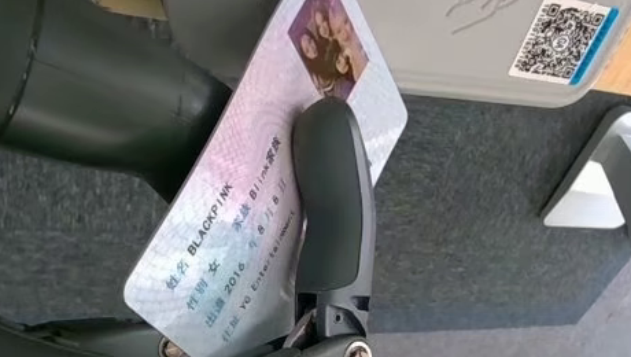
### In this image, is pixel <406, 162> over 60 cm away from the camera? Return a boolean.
true

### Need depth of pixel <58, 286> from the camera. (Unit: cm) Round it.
Maybe 114 cm.

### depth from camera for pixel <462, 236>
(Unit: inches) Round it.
Approximately 57 in.

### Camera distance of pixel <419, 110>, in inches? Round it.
46 in from the camera.

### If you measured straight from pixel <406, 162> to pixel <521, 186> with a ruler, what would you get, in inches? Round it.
Straight line: 13 in.

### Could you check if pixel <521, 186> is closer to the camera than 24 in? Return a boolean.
false

